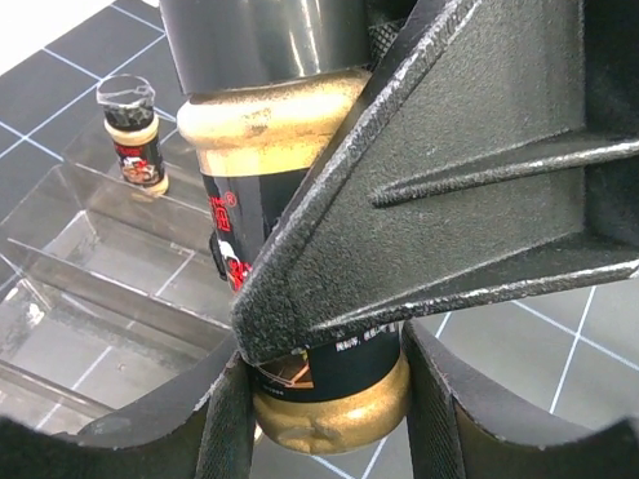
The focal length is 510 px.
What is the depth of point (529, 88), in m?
0.089
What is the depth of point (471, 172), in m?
0.088
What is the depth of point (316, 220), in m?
0.086
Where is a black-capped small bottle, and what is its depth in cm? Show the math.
Pixel: (124, 96)
Endpoints: (113, 139), (157, 132)
Size in the image = sqrt((157 - 113)**2 + (139 - 132)**2) = 45 px
Actual size ~ 3.5 cm
Distance from the camera = focal length * actual size / size in the image = 510 * 3.5 / 45 = 39.7 cm
